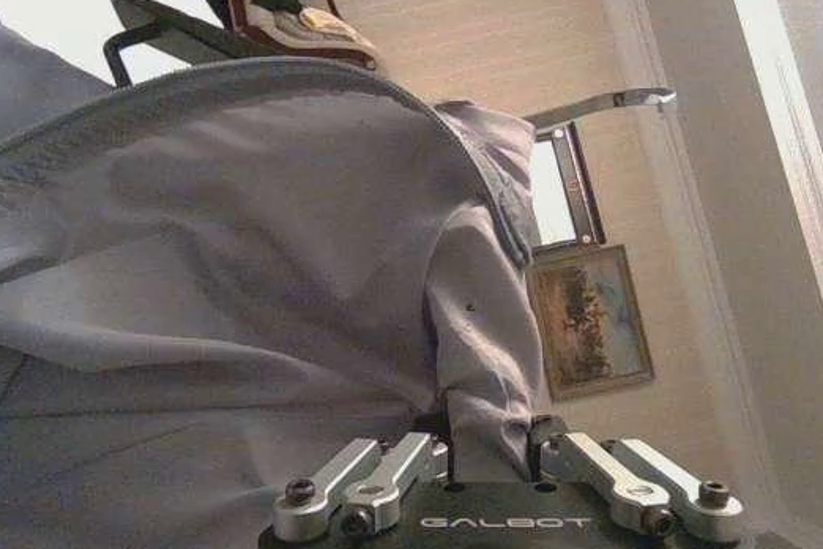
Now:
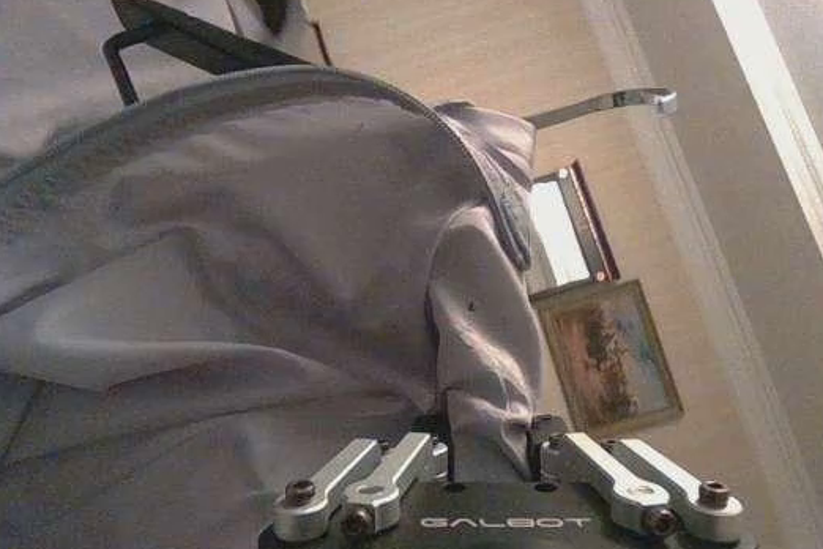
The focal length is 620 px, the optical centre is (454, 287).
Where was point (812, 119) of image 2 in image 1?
[809, 97]
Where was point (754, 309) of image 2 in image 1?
[733, 283]
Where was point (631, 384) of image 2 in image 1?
[607, 346]
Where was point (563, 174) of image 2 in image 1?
[559, 134]
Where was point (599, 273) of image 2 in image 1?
[585, 236]
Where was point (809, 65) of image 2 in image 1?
[812, 43]
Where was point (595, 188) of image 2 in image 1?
[588, 151]
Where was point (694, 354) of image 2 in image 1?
[671, 322]
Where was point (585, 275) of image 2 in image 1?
[571, 236]
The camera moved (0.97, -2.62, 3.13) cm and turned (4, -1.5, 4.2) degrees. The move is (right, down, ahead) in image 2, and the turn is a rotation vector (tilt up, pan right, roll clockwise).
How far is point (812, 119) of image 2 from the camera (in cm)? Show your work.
Same point in image 1: (809, 97)
Lens distortion: small
Corrected for the turn = (809, 97) rotated by (-4, 1.5, -4.2) degrees = (810, 115)
Parallax in y = 115 - 119 = -4 px, too small to triangulate
Depth ~ 263.0 cm
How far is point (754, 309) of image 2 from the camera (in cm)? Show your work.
Same point in image 1: (733, 283)
Lens distortion: small
Corrected for the turn = (733, 283) rotated by (-4, 1.5, -4.2) degrees = (754, 305)
Parallax in y = 305 - 309 = -4 px, too small to triangulate
Depth ~ 345.2 cm
